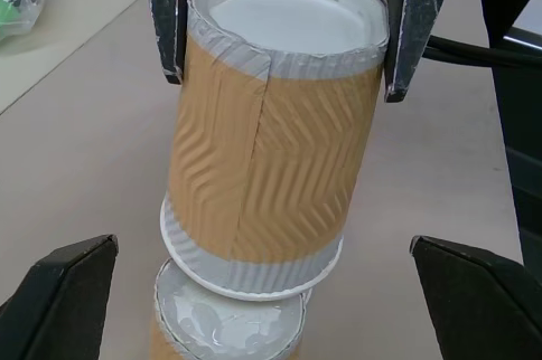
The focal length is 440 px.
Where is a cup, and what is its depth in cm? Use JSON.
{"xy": [288, 39], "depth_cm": 9.2}
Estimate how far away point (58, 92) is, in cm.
36.7
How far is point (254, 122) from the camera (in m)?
0.096
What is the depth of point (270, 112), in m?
0.094
